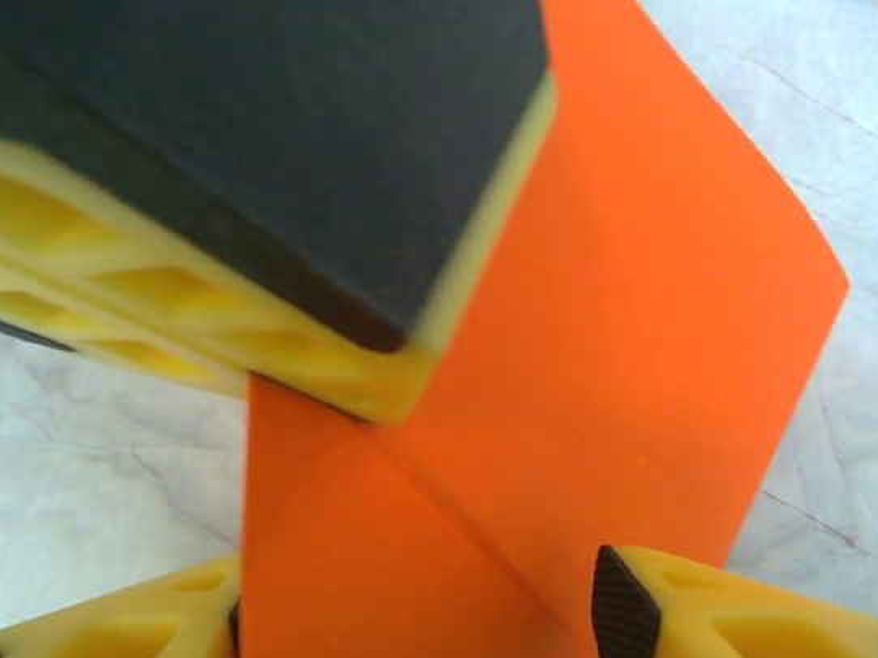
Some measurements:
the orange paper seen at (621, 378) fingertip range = 5.1 centimeters
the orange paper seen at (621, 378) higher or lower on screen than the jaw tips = higher
